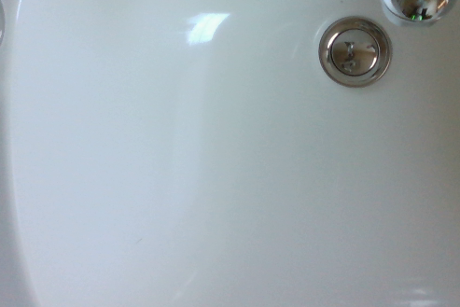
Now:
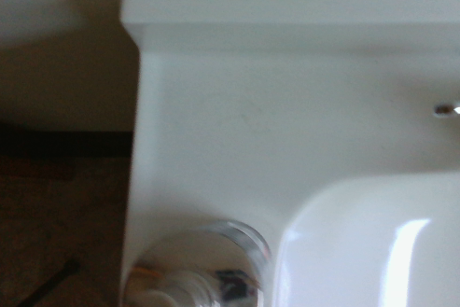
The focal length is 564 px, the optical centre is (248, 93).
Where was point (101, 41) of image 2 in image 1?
out of view
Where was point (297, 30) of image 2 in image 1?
out of view
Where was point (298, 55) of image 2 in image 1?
out of view
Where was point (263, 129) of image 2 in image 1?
out of view
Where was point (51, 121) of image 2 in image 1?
out of view
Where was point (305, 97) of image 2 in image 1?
out of view
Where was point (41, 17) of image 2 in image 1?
out of view
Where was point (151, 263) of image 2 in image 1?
out of view
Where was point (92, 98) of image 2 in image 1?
out of view
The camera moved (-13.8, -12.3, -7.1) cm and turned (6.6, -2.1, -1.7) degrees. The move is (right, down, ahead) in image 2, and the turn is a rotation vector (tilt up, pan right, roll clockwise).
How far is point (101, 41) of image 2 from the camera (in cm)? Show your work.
In image 1: out of view, so can't triangulate
Depth ≈ 47.5 cm
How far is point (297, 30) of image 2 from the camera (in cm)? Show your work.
In image 1: out of view, so can't triangulate
Depth ≈ 35.9 cm
